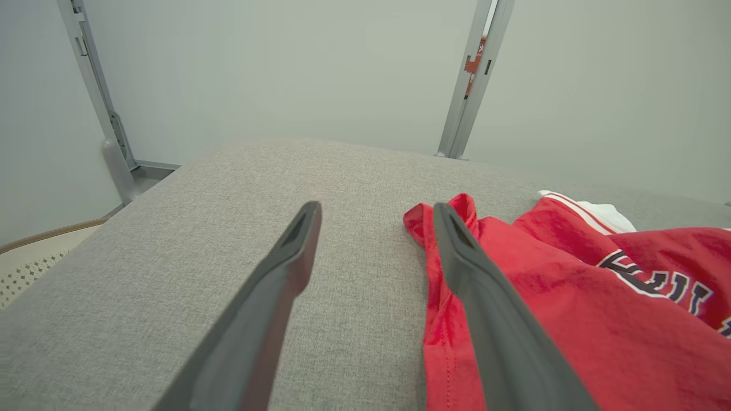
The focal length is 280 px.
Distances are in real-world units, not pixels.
Report the point-to-point distance between point (x=494, y=314) and point (x=57, y=291). Tell me briefly.
Around 30.2 centimetres.
Estimate the distance from the camera to point (x=57, y=291). Tell me briefly.
About 20.0 centimetres from the camera.
Is point (x=375, y=244) nearer the camera than point (x=558, y=269), or is it the reverse? Tell me briefly.
Looks like point (x=558, y=269).
Tell me which of point (x=329, y=266) and point (x=586, y=67) sits nearer to the lens. Tell me briefly.
Point (x=329, y=266).
Depth estimate for point (x=151, y=56), please. Tell me briefly.
About 71.6 centimetres.
Need depth of point (x=494, y=314) from the camera. Tell me briefly.
Approximately 6.4 centimetres.
